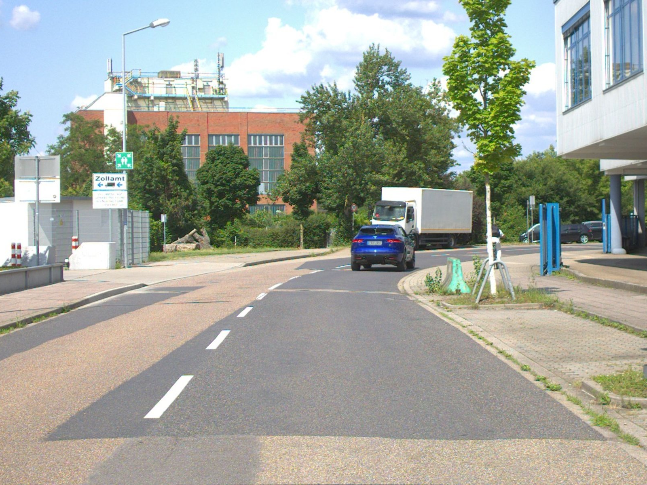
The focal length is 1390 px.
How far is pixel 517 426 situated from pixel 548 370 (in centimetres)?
442

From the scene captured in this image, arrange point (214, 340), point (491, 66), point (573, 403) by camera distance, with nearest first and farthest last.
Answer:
point (573, 403)
point (214, 340)
point (491, 66)

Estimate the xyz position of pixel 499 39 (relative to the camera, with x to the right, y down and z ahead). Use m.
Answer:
(3.33, -3.83, 26.17)

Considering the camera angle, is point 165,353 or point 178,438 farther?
point 165,353

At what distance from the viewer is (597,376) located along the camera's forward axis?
13696 millimetres

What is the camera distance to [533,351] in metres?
16.8

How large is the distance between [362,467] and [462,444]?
1319 mm

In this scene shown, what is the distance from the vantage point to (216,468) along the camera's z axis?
819cm

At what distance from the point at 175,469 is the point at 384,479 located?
1231 millimetres

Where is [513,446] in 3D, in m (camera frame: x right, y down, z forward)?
(1.28, 1.37, 9.36)

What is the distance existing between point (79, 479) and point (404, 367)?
680cm

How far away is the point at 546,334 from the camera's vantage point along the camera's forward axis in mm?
19416

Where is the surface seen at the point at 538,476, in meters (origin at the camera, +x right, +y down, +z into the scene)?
(1.26, 1.36, 8.13)

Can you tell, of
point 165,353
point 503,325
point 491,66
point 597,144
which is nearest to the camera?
point 165,353

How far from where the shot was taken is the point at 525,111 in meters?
25.7

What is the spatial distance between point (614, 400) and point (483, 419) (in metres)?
1.57

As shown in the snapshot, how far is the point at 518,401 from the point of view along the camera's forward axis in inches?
465

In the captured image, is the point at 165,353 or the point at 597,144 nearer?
the point at 165,353

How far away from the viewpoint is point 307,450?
29.5ft

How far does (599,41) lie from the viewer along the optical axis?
164 feet

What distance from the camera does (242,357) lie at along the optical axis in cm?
1544

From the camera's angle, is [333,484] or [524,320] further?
[524,320]

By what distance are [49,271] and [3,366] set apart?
19.6 metres
